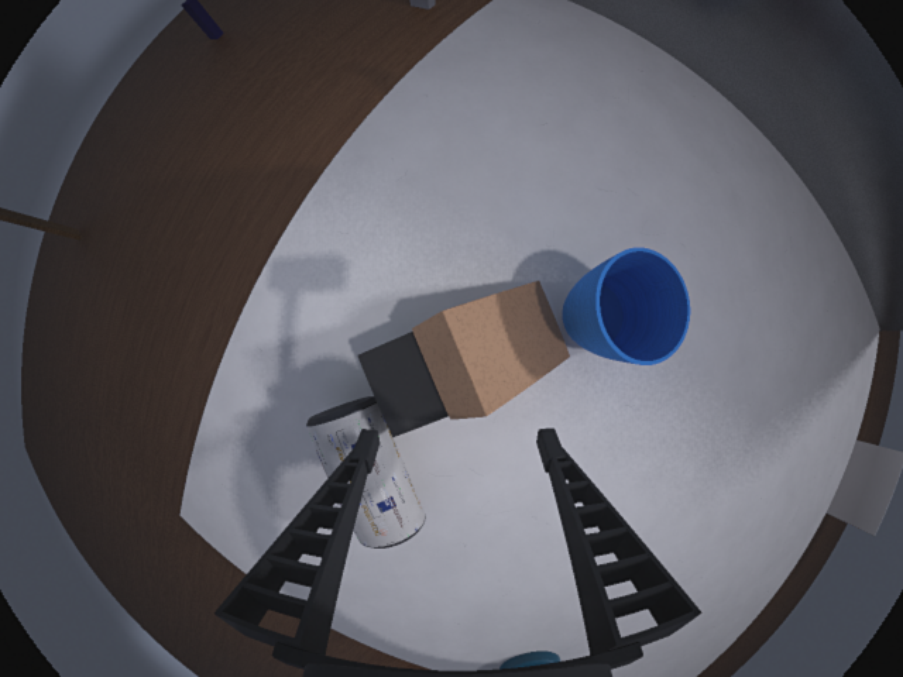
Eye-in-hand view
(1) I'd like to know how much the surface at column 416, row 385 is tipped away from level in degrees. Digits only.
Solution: 0
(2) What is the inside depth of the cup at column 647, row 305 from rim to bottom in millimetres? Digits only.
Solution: 89
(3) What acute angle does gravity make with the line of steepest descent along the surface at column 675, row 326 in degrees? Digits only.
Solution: 1
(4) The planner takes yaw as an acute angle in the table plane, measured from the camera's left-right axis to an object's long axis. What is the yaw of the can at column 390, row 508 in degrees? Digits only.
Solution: 71
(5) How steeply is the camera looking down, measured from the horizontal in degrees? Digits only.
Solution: 88
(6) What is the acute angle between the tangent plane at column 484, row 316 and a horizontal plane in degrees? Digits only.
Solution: 40
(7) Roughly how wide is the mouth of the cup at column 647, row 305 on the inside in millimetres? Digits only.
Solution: 73
